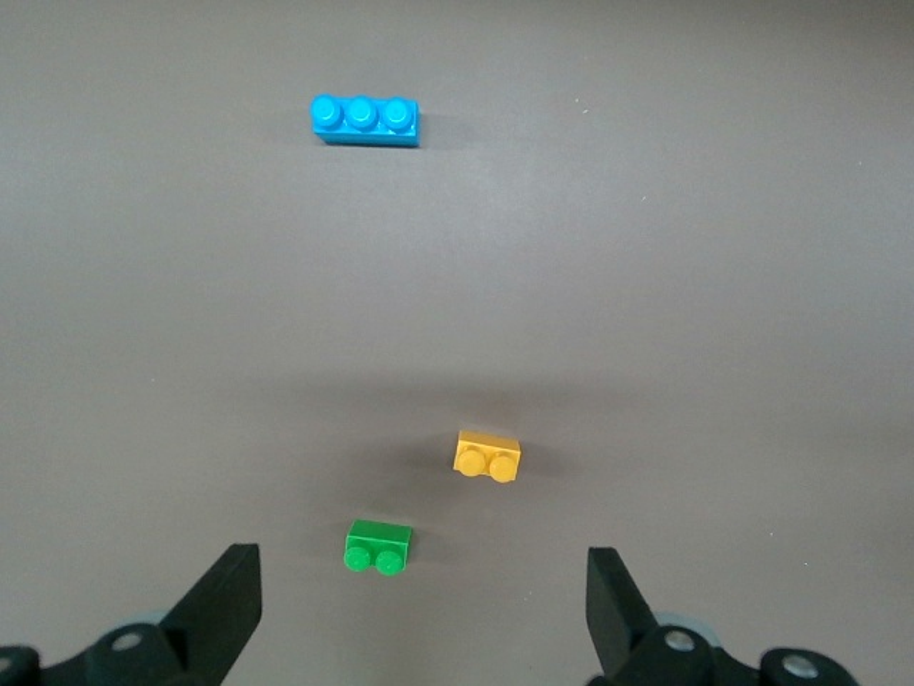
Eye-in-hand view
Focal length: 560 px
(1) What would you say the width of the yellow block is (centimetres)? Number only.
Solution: 4
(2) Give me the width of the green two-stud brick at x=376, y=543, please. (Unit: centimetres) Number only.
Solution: 6
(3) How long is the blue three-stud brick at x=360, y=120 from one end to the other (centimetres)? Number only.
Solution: 9
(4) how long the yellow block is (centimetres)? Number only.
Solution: 6
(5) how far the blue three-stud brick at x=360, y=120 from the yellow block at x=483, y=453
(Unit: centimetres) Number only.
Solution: 33
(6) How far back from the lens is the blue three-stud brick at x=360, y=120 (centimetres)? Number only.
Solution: 49
